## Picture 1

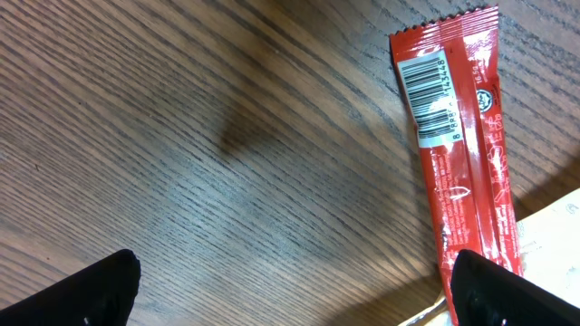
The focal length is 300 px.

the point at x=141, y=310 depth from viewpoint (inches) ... 7
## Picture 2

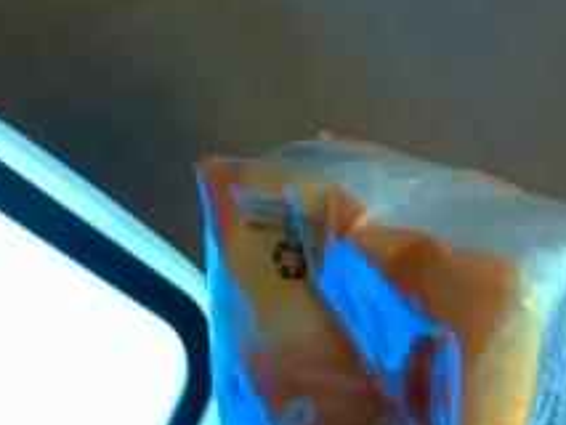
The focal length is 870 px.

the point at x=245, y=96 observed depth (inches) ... 8
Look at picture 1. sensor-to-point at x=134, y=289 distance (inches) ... 4
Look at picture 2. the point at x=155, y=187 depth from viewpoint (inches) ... 9
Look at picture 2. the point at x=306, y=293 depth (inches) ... 4
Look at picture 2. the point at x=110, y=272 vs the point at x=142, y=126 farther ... point at x=142, y=126
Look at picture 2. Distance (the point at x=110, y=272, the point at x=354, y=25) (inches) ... 3
